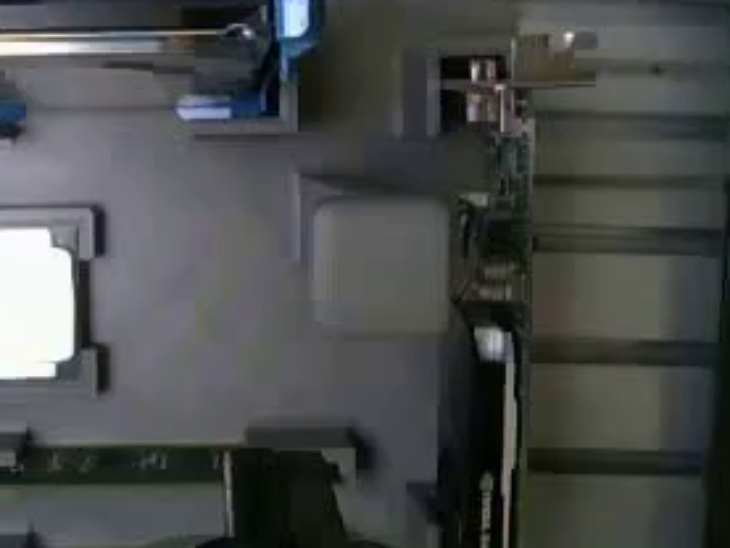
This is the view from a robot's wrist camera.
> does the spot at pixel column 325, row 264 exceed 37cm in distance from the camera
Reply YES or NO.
NO.
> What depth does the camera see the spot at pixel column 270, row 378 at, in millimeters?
Looks like 358mm.
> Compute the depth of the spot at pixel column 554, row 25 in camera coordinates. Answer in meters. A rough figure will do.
About 0.36m.
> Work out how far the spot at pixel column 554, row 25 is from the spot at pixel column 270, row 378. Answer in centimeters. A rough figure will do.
Somewhere around 15cm.
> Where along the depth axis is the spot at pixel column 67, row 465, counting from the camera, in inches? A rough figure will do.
Depth: 14in.
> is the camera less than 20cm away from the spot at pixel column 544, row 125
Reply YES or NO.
NO.
